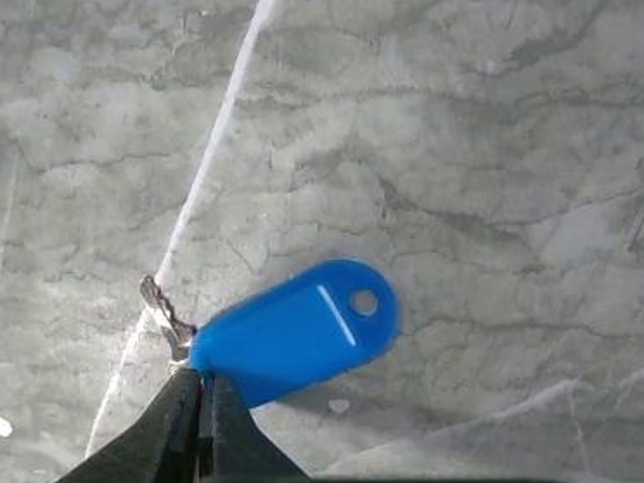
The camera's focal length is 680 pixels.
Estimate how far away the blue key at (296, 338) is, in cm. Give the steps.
Actual size ≈ 2.1 cm
Edge pixels: (272, 289), (318, 382)
Size in the image = √((318 − 272)² + (382 − 289)²) = 104 px
Distance = focal length × actual size ÷ size in the image = 680 × 2.1 ÷ 104 = 13.7 cm
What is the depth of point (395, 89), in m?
0.122
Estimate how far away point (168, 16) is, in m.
0.133
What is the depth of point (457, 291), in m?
0.131
